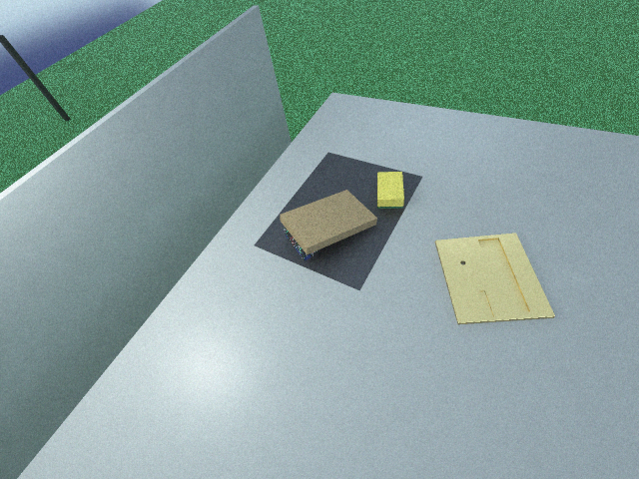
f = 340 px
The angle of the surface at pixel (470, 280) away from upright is 90 degrees.
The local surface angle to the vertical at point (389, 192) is 90 degrees.
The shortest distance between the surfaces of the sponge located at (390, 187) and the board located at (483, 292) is 4.9 inches.
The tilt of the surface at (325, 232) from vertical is 78 degrees.
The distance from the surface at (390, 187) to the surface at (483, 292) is 12.8 inches.
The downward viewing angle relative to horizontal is 52 degrees.
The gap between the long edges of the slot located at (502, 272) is 1.7 inches.
